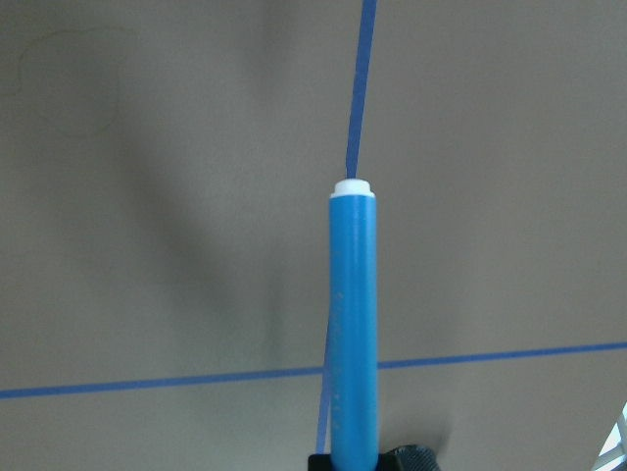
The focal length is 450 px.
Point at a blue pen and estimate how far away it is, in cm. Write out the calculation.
Pixel: (351, 203)
Endpoints: (329, 325), (375, 324)
Apparent span = sqrt((375 - 329)^2 + (325 - 324)^2) = 46 px
True span ≈ 1.4 cm
Distance = focal length * true span / apparent span = 450 * 1.4 / 46 = 13.7 cm
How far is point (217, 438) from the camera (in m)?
0.472
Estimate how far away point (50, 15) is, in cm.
28.1
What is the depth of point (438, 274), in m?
0.430
